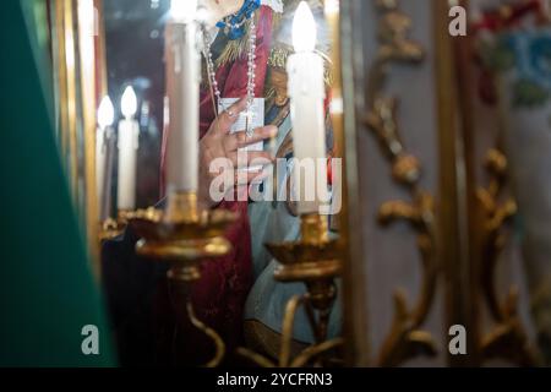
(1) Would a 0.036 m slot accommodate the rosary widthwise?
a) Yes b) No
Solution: b)
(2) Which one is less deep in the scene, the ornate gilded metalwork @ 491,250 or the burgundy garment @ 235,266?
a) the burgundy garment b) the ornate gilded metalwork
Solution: b)
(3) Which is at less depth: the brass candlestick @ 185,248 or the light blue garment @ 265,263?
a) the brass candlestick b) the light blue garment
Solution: a)
